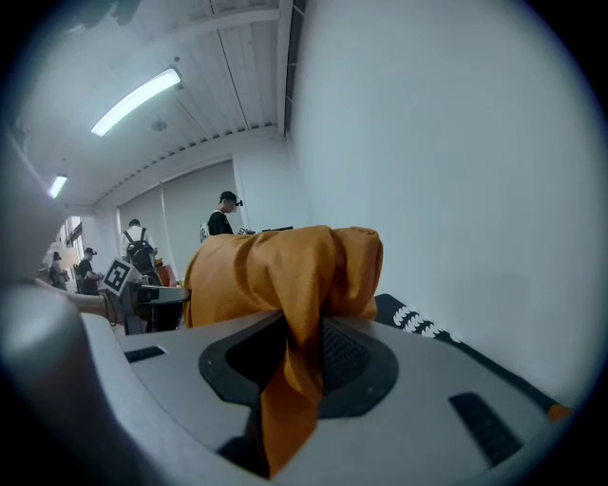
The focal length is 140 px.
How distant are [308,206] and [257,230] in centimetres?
93.6

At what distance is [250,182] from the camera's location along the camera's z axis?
2.26 m

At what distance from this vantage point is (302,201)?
93.40 inches

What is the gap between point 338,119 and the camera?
0.68 metres

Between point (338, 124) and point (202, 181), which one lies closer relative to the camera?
point (338, 124)

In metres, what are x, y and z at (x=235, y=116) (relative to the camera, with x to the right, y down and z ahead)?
(-1.044, -1.908, 1.638)

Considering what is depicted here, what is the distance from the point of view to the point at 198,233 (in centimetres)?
236.0

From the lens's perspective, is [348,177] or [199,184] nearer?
[348,177]

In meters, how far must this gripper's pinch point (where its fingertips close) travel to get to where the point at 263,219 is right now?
2.38

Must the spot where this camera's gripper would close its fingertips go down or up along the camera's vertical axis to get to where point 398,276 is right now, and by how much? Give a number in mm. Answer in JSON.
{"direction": "down", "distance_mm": 92}

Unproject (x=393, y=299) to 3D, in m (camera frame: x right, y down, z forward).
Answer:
(0.381, 0.245, 0.529)

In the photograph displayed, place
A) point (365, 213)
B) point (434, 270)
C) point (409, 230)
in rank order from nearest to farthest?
point (434, 270), point (409, 230), point (365, 213)

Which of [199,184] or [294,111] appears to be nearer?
[294,111]

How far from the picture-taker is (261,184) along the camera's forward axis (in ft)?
7.49

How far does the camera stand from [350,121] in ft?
1.95

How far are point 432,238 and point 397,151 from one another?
0.32 m

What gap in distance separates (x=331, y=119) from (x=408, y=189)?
29.10 inches

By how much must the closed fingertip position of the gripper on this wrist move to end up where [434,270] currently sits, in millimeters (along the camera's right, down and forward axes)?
(410, 34, 244)

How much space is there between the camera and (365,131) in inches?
20.38

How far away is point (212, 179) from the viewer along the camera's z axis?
229.5 cm

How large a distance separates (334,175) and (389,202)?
1.865ft

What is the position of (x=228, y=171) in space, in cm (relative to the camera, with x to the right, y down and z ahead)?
(-139.1, -130.2, 231.5)

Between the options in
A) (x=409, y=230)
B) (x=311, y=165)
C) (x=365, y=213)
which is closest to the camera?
(x=409, y=230)

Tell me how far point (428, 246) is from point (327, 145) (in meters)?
0.96

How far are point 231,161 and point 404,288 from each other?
9.912 feet

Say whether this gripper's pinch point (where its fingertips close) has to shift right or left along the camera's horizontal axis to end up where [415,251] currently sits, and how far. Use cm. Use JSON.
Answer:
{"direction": "right", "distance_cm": 39.1}

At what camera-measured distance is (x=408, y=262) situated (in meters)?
0.46
